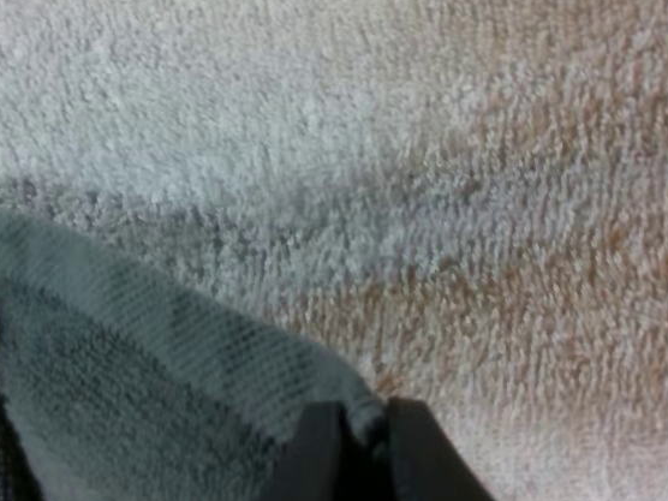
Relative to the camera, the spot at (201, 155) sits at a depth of 186mm.
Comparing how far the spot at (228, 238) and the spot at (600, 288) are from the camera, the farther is the spot at (228, 238).
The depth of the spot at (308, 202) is 177mm.
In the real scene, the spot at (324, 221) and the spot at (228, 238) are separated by 26mm, point to point.
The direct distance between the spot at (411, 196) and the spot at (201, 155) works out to 55mm.
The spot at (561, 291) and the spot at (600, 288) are 8mm apart.
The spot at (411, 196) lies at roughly 170mm from the camera.
